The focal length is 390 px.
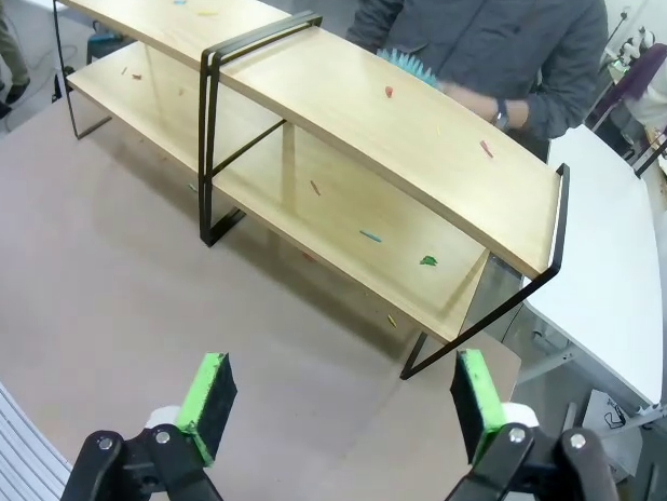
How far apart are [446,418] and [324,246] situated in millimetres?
351

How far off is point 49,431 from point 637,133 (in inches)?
139.66

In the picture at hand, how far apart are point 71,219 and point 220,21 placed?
43.9cm

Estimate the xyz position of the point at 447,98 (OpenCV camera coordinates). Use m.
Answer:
(0.145, -0.195, 0.462)

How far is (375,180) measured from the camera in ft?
1.981

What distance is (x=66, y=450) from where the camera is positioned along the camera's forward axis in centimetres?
40.9

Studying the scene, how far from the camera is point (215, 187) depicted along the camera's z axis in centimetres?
52.2

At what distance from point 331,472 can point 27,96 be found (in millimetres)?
2427

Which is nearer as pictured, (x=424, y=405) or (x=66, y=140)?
(x=424, y=405)

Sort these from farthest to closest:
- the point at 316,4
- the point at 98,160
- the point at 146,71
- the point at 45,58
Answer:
the point at 316,4
the point at 45,58
the point at 98,160
the point at 146,71

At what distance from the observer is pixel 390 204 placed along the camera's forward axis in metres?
0.582

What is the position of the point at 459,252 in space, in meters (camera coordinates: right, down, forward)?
(0.189, 0.002, 0.567)

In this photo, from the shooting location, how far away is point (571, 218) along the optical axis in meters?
0.950

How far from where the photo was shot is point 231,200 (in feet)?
1.703

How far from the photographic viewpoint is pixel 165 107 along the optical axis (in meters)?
0.586

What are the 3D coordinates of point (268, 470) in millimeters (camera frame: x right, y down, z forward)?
(-92, 307, 483)

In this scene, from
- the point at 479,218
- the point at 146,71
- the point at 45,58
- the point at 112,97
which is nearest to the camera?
the point at 479,218

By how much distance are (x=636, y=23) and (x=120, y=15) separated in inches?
191.93

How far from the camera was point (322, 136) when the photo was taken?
1.212ft

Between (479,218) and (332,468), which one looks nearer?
(479,218)

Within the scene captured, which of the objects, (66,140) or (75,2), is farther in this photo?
(66,140)

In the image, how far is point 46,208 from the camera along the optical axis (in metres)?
0.596

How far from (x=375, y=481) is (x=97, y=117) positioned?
0.910m
